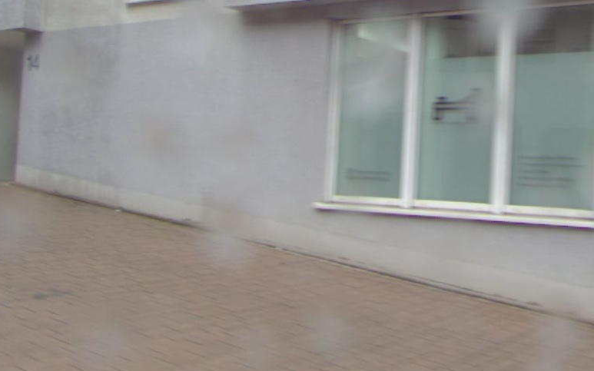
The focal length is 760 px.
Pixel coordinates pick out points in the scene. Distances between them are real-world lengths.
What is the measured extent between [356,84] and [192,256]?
268 centimetres

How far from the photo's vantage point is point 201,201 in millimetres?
10345

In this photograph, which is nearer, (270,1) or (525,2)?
(525,2)

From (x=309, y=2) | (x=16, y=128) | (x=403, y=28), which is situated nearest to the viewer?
(x=309, y=2)

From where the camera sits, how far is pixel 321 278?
7886 millimetres

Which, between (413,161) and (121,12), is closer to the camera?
(413,161)

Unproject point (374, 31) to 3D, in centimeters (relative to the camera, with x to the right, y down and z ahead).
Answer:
(113, -213, 1085)

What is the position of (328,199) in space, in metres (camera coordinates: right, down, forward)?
(0.40, 0.16, 9.15)

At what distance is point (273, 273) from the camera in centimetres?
792

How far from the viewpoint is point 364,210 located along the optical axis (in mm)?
8596

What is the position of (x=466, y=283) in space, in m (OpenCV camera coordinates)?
(1.78, 1.00, 7.78)

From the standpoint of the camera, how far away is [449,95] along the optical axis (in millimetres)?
8198

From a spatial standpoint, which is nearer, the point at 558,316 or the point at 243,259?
the point at 558,316

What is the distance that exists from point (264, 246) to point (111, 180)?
3.16m

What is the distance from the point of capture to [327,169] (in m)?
9.14

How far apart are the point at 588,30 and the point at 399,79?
286 cm

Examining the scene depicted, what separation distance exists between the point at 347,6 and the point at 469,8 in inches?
61.0

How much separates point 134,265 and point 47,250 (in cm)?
97

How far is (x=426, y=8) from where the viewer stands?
8.19 metres

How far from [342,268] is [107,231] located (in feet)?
9.45

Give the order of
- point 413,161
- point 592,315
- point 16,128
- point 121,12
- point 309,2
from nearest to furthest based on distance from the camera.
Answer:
point 592,315 → point 413,161 → point 309,2 → point 121,12 → point 16,128

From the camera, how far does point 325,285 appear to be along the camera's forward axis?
764 cm

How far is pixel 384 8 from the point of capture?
8515mm
